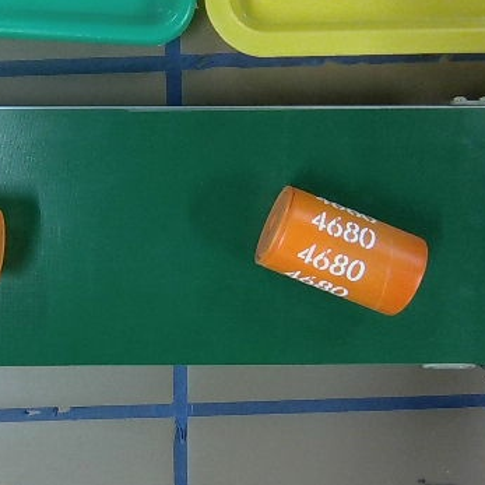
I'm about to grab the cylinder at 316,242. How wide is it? Around 44 mm across.
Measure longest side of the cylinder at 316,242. I'd put the cylinder at 316,242 at 87 mm.
